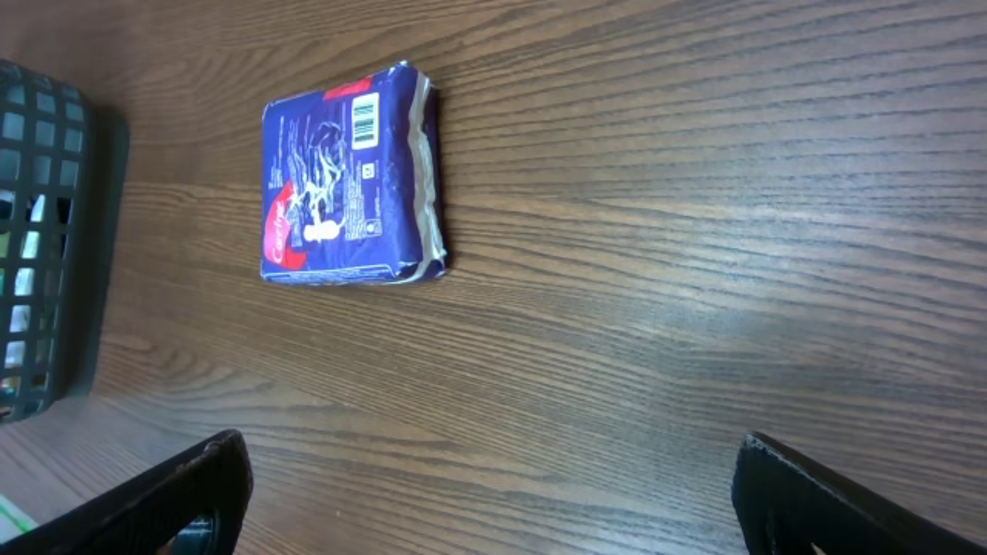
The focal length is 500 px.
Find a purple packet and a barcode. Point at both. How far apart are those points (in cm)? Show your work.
Purple packet: at (347, 136), depth ~ 30.4 cm
Barcode: at (364, 102), depth ~ 29.9 cm
Offset across the image ~ 2.2 cm
Depth offset = 30.4 - 29.9 = 0.5 cm
Distance = sqrt(offset across the image**2 + depth offset**2) = sqrt(2.2**2 + 0.5**2) = 2.3 cm
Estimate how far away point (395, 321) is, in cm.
35.6
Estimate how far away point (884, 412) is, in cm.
22.2
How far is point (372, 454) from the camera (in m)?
0.362
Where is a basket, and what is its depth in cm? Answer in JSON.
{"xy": [64, 137], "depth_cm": 47.7}
